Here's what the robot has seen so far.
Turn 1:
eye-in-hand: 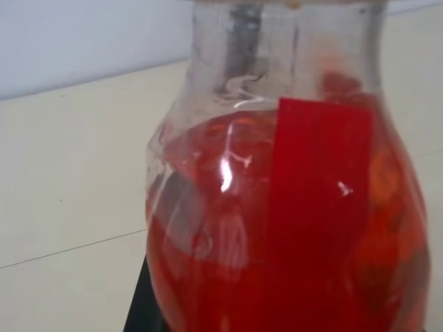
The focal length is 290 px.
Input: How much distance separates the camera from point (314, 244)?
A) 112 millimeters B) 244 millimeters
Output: A) 112 millimeters
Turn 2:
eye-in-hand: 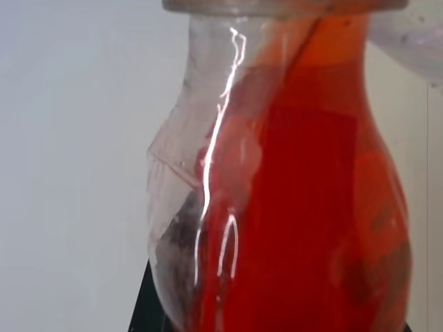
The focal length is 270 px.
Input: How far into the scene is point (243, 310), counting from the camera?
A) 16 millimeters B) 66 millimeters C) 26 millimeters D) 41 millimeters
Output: B) 66 millimeters
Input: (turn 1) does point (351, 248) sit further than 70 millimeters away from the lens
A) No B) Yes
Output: B) Yes
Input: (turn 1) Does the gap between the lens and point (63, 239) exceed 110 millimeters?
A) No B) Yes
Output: B) Yes
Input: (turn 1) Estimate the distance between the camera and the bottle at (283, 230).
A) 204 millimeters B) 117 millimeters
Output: B) 117 millimeters
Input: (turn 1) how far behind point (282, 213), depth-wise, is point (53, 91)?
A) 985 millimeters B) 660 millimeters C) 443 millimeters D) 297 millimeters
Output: D) 297 millimeters
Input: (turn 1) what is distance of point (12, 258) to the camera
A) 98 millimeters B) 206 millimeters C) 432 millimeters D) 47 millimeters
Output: B) 206 millimeters
